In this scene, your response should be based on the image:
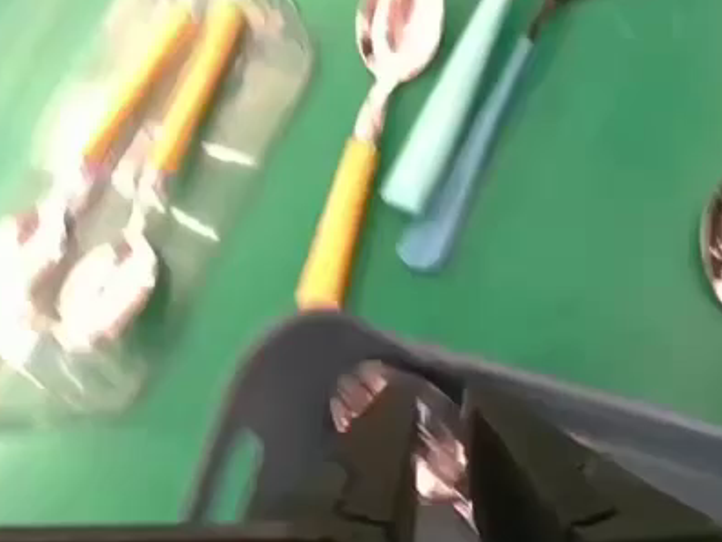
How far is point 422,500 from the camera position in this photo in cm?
22.6

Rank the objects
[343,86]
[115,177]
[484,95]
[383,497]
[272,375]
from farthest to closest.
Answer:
[115,177] → [343,86] → [484,95] → [272,375] → [383,497]

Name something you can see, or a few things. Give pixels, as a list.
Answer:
- shiny spoon bowl [367, 398]

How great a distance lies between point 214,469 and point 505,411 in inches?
4.90

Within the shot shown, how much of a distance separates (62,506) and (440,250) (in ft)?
0.728

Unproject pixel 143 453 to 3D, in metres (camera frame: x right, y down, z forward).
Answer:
(-0.103, 0.087, 0.281)

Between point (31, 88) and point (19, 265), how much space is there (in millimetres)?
111

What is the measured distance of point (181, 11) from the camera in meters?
0.333

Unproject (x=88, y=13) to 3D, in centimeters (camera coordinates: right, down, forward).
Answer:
(-16.2, -15.3, 36.4)

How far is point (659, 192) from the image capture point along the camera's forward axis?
230 millimetres

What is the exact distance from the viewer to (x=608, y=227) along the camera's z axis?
23.4 centimetres

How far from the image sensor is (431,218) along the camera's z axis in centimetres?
25.6

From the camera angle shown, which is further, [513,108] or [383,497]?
[513,108]

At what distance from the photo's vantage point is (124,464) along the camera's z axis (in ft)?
0.927

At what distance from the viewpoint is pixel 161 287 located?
299 millimetres

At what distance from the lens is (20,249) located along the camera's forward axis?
0.336 m

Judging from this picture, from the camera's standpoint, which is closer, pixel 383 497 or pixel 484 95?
pixel 383 497

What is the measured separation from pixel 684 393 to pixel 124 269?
0.257 meters
